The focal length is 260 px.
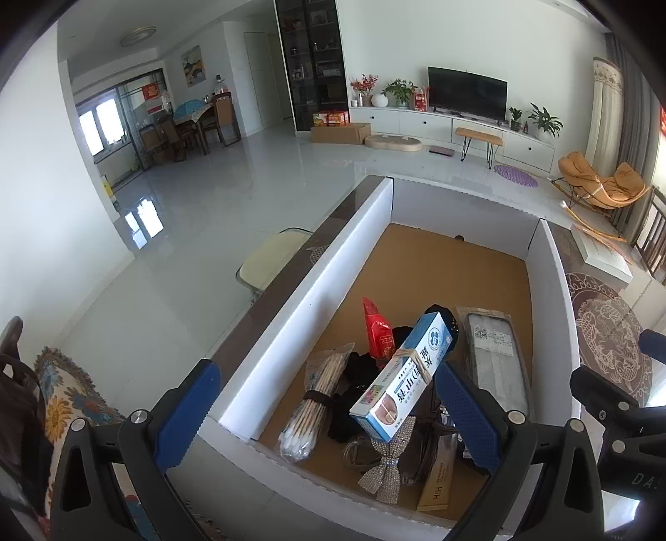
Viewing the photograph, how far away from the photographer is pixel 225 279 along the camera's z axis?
132.3 centimetres

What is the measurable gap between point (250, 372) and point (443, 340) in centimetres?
17.6

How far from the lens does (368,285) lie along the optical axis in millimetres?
360

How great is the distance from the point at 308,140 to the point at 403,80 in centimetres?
140.0

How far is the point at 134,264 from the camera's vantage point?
62.00 inches

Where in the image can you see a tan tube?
[437,485]

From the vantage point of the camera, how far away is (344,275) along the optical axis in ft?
1.07

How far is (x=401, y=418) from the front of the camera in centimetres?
17.2

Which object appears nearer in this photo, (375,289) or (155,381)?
(375,289)

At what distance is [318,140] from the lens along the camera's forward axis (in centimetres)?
262.7

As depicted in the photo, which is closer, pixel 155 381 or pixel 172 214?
pixel 155 381

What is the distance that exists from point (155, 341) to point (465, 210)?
4.511 feet

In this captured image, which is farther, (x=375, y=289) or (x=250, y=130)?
(x=250, y=130)

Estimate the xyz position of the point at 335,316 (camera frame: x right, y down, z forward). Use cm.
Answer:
(1.1, 3.6, 32.4)

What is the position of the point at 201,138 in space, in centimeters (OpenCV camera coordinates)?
(-190.5, -230.2, 309.4)

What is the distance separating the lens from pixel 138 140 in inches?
130.69

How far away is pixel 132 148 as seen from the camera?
129.17 inches

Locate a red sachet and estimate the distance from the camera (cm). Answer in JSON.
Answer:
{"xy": [377, 333], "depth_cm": 22.4}

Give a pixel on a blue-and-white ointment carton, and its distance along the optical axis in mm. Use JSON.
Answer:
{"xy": [402, 377], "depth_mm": 183}

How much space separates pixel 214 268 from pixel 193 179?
1.93 meters

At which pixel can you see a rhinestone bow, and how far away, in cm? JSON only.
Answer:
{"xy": [385, 466], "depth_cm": 16.1}
